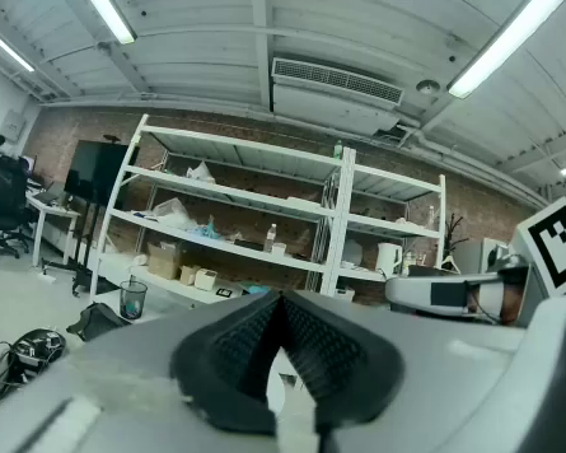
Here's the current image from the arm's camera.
From the camera's point of view, is the spot at pixel (410,261) or the spot at pixel (243,266) farther away?
A) the spot at pixel (243,266)
B) the spot at pixel (410,261)
=> A
Say how far the spot at pixel (410,261) is from the spot at pixel (118,230).
A) 8.4 m
B) 3.0 m
C) 1.8 m
D) 5.0 m
=> B
What distance is the spot at pixel (165,238) from the camera at?
A) 0.6 m
B) 0.9 m
C) 1.3 m
D) 1.9 m
=> D
Which is closer to the camera if you compare the spot at pixel (118,230) and the spot at pixel (434,101)?
A) the spot at pixel (434,101)
B) the spot at pixel (118,230)
=> A
Compared with the spot at pixel (206,71), is the spot at pixel (286,71) closer to the camera?
A) No
B) Yes
=> B
I need the actual distance from the spot at pixel (434,101) to the spot at pixel (165,238), not the on-screen one.
A) 5.2 m
B) 3.2 m
C) 8.4 m
D) 13.7 m
=> B
